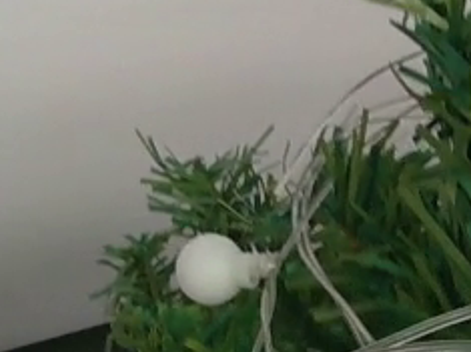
What's the actual width across the round white bulb at <213, 269>? 1.6 centimeters.
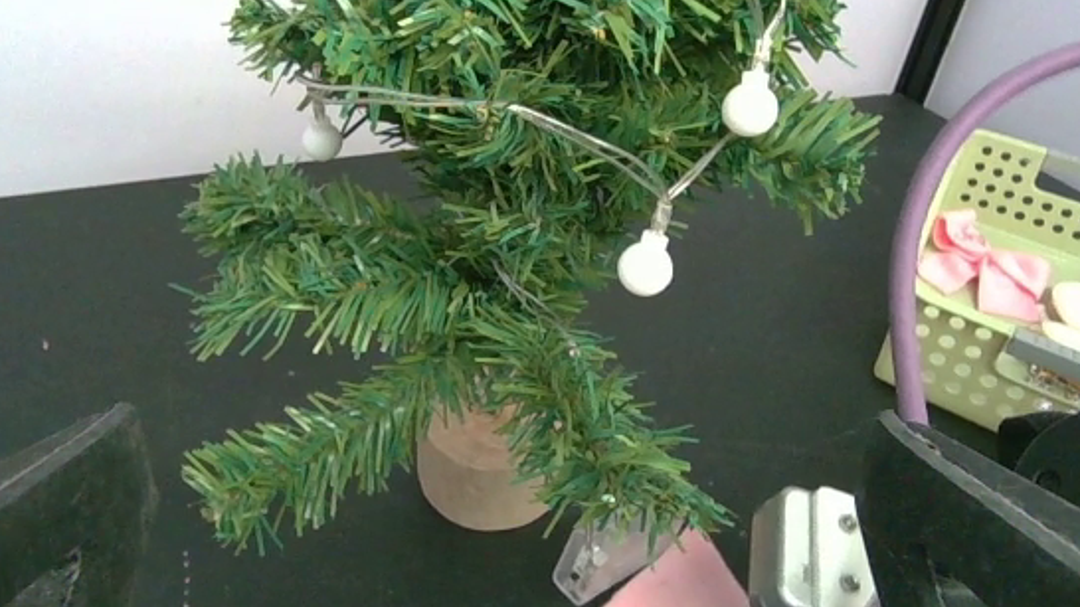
What's the actual width across the bulb at <647, 261>? 1.6 centimeters.
